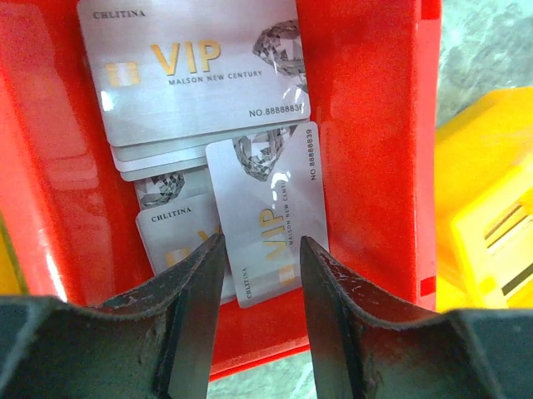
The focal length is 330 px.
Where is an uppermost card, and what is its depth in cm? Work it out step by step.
Pixel: (189, 66)
Opposite edges: (92, 74), (301, 44)
Apparent size = √((301 - 92)² + (74 - 44)²) = 211 px
Actual size ≈ 8.5 cm
Distance from the camera = focal length × actual size / apparent size = 330 × 8.5 / 211 = 13.3 cm
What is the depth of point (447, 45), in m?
0.18
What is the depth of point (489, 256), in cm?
12.0
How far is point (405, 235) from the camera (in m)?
0.12
